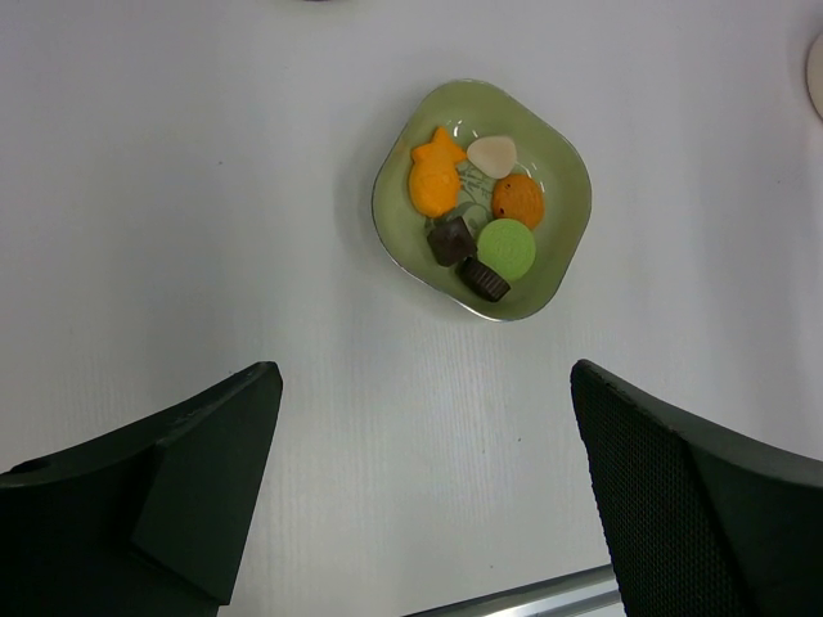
Set down on a tray, which would leave more free space on it, the light green plate seen at (472, 109) or the green round seen at (507, 250)?
the green round

Someone mistakenly called the smaller of these two the bigger one. Which did they call bigger, the green round seen at (507, 250) or the light green plate seen at (472, 109)?
the green round

